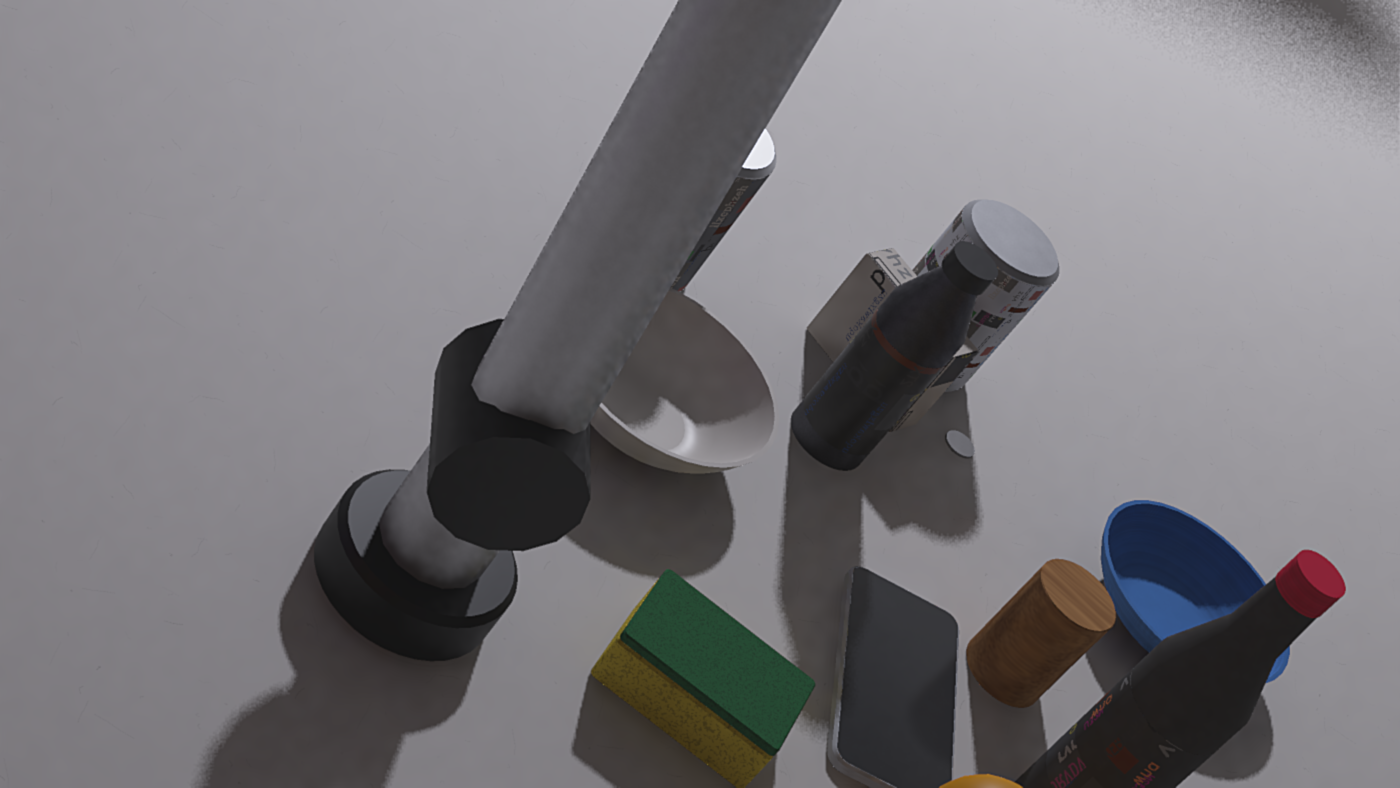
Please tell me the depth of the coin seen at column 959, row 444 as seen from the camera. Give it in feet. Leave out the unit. 5.1
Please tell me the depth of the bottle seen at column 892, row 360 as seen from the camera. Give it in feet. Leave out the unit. 4.6
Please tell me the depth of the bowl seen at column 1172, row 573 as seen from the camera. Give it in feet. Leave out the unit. 5.1
